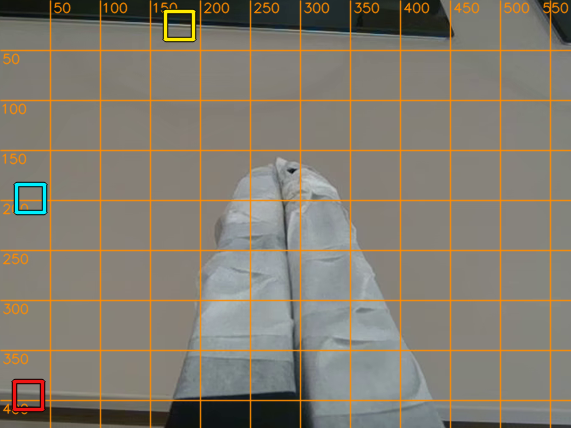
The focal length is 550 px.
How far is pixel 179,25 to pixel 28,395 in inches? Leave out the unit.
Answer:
9.5
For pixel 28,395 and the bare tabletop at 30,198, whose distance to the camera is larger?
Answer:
bare tabletop at 30,198
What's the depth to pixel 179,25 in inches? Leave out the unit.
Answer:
13.4
